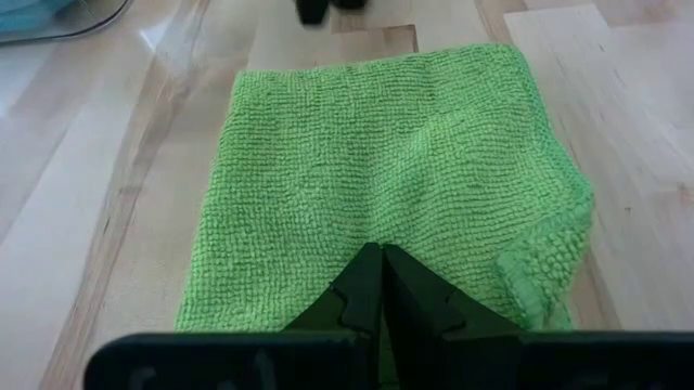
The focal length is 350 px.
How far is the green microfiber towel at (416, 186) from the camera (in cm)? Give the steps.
Physical size ≈ 12.3 cm
Edge pixels: (210, 188), (589, 186)
Apparent size = √((589 - 210)² + (188 - 186)²) = 379 px
Depth = focal length · physical size / apparent size = 350 · 12.3 / 379 = 11.4 cm
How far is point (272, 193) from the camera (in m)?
0.121
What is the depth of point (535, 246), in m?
0.098
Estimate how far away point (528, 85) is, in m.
0.131
